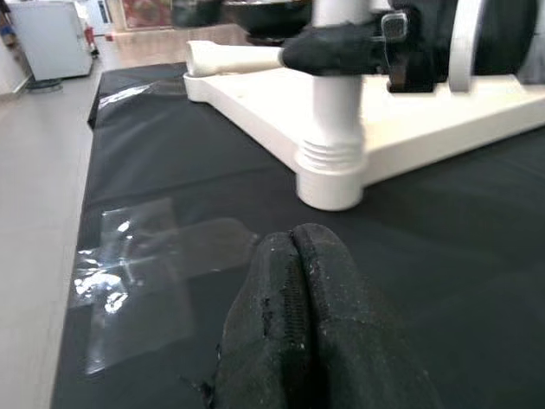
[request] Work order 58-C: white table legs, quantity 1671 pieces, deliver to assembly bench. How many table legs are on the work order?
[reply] The work order lists 1671 pieces.
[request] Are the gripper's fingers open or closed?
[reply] closed, or nearly so
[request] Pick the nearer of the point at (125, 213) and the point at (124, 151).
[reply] point at (125, 213)
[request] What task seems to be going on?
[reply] unclear; perhaps handling white furniture parts
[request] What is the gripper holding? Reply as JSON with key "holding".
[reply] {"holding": null}
